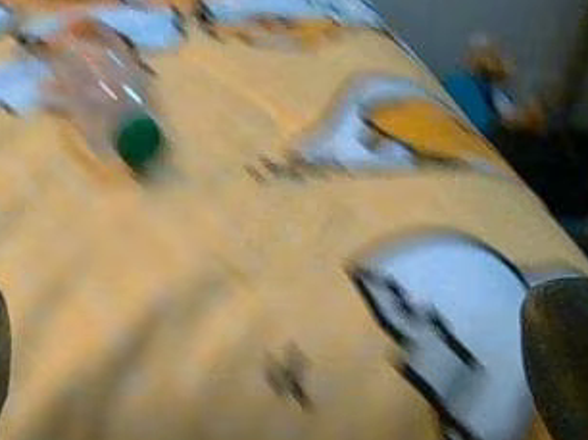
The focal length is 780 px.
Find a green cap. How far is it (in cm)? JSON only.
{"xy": [139, 137], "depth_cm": 43.0}
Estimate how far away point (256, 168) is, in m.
0.455
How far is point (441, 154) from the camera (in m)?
0.481
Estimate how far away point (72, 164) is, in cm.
44.6
